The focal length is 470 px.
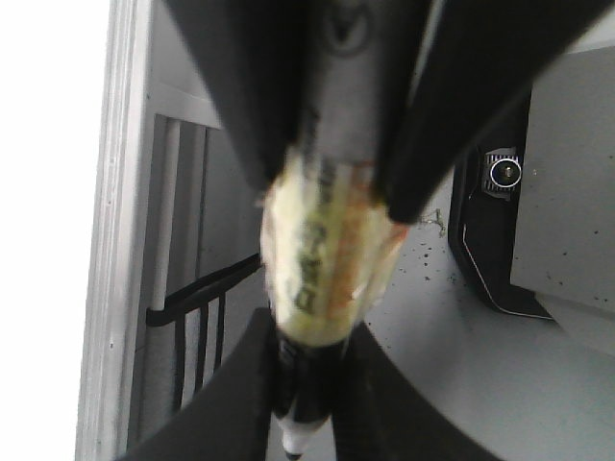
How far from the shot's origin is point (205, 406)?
0.072 meters

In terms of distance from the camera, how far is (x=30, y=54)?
7.58 inches

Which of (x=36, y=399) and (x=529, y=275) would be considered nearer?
(x=36, y=399)

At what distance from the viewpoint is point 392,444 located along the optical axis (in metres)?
0.064

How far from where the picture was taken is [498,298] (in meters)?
0.837

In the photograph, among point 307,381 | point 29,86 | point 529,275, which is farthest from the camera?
point 529,275

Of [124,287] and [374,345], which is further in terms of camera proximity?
[124,287]

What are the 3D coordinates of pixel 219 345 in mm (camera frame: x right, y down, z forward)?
(-84, 127, 451)

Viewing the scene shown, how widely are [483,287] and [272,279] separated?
84.2 cm

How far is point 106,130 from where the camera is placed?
0.702ft

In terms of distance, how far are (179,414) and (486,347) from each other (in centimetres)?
101.7

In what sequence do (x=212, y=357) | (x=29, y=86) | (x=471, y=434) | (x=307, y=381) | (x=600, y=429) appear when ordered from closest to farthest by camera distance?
(x=307, y=381)
(x=29, y=86)
(x=212, y=357)
(x=600, y=429)
(x=471, y=434)

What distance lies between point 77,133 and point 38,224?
0.137 feet

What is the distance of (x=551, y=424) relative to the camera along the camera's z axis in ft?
3.141

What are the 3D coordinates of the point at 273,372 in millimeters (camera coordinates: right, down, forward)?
(-6, 30, 88)

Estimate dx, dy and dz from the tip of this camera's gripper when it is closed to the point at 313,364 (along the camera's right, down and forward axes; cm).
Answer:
(0.1, -0.4, -2.8)

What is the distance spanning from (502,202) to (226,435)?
0.827 meters

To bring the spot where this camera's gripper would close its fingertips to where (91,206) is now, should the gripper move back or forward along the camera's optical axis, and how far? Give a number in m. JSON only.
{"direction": "forward", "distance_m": 0.100}

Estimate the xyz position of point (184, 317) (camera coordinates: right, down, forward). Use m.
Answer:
(-0.099, 0.085, 0.381)

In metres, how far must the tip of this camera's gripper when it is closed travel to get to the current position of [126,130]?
0.148

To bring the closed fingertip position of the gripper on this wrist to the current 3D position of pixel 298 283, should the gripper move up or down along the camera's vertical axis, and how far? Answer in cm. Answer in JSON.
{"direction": "up", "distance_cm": 2.1}

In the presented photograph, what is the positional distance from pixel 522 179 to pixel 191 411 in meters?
0.789

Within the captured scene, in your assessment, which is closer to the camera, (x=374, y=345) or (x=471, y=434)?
(x=374, y=345)

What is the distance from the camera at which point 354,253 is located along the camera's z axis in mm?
73

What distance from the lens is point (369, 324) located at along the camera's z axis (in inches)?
40.72

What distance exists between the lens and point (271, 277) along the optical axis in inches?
3.21

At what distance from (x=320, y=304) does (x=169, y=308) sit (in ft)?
1.022
